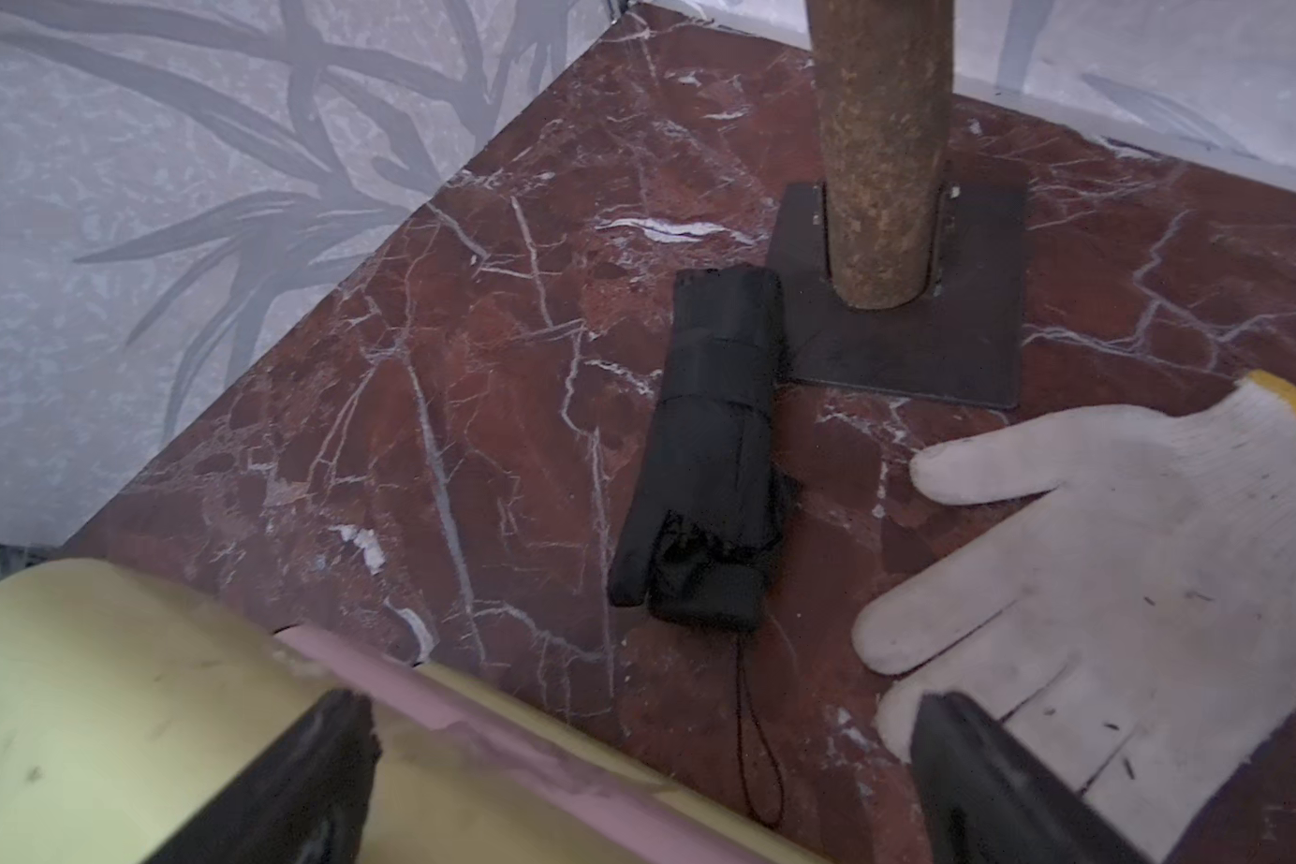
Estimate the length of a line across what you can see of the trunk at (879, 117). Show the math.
Real size ≈ 5.3 cm
Edge pixels: (818, 117), (950, 117)
Size in the image = 950 - 818 = 132 px
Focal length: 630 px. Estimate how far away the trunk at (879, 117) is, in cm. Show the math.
Depth = focal length * real size / size in the image = 630 * 5.3 / 132 = 25.3 cm
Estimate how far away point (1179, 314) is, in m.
0.315
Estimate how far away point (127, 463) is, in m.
0.554
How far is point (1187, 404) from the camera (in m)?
0.294
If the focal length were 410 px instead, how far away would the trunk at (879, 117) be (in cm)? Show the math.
Depth = focal length * real size / size in the image = 410 * 5.3 / 132 = 16.5 cm
